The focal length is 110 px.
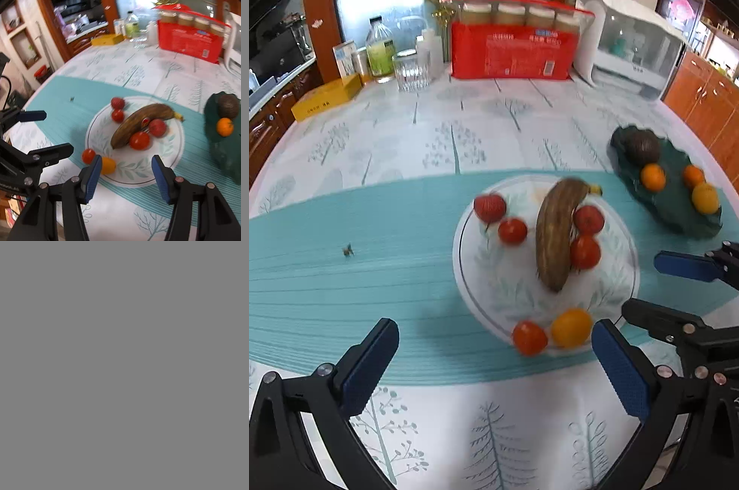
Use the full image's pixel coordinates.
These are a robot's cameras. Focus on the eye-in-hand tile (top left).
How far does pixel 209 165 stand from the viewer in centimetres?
15.1

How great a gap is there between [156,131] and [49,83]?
1.711 feet

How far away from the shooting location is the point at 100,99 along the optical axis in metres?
0.295

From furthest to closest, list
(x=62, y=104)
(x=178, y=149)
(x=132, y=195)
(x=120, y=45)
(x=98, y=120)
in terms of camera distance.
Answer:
(x=120, y=45) → (x=62, y=104) → (x=98, y=120) → (x=178, y=149) → (x=132, y=195)

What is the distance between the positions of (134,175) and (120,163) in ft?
0.108

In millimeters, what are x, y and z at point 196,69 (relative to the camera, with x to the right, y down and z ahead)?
(268, -189, 308)

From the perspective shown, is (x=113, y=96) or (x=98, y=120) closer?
(x=98, y=120)

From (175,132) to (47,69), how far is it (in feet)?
5.145

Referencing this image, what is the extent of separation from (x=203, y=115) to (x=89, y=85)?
0.334m

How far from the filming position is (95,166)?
0.293 feet

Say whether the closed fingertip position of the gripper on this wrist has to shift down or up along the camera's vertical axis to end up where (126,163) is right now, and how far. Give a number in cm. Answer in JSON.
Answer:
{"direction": "down", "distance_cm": 3.2}

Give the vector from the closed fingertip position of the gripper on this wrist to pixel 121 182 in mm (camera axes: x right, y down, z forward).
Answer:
(-8, 63, 47)

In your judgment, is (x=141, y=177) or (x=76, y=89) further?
(x=76, y=89)

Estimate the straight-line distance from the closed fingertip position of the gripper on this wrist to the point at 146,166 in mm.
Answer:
76

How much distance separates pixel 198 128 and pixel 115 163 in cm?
18.3

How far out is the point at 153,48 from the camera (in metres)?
0.440

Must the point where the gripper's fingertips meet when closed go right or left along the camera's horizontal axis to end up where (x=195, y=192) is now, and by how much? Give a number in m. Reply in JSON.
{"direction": "right", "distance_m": 0.043}

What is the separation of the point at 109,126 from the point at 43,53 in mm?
1593

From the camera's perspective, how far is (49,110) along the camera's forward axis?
0.325 m

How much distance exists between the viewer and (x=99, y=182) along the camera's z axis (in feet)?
0.590

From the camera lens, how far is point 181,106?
0.774 ft

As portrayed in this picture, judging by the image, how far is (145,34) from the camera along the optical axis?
16.02 inches

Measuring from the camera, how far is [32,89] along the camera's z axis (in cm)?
126.8

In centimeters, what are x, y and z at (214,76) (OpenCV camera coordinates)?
(33.2, -16.7, 27.9)

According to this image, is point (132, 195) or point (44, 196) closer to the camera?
point (44, 196)

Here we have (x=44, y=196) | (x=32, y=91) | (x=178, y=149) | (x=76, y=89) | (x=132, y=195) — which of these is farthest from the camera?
(x=32, y=91)

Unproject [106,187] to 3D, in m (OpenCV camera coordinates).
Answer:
(-0.025, 0.118, 0.173)
